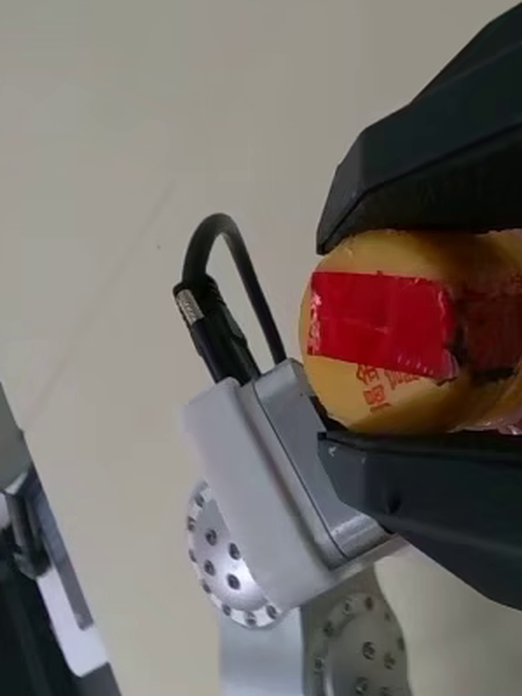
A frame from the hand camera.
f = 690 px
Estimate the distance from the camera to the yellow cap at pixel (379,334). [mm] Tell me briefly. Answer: 86mm.
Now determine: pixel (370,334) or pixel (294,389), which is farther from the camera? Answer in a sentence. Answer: Pixel (294,389) lies farther out.
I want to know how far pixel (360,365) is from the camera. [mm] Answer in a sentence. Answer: That's 89mm.
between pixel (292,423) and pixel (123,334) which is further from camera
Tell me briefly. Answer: pixel (123,334)
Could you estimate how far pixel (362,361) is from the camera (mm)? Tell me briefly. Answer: Close to 88mm.
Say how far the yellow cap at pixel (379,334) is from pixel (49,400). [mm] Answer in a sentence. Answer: That's roughly 620mm.
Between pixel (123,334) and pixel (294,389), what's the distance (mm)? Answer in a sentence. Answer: It's about 412mm.
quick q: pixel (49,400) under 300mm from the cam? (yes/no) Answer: No.
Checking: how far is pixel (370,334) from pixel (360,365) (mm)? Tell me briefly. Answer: Estimated: 4mm.
